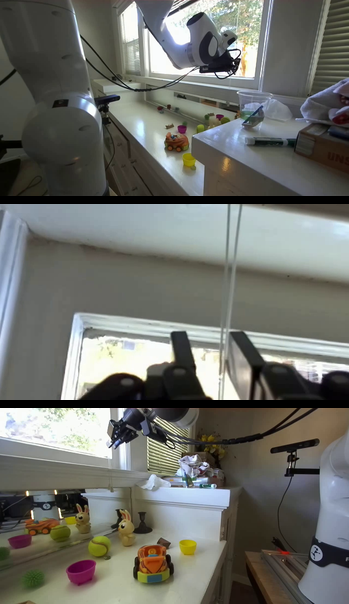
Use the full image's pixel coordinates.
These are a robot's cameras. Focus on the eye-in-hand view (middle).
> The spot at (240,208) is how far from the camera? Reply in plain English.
From where the picture was taken, the spot at (240,208) is about 0.205 m away.
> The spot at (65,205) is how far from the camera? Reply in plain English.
From where the picture was taken, the spot at (65,205) is about 0.208 m away.
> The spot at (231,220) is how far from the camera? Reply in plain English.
From where the picture was taken, the spot at (231,220) is about 0.217 m away.
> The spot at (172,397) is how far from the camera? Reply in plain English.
From where the picture was taken, the spot at (172,397) is about 0.108 m away.
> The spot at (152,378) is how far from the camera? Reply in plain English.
From where the picture was taken, the spot at (152,378) is about 0.132 m away.
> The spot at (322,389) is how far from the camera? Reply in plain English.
From where the picture was taken, the spot at (322,389) is about 0.124 m away.
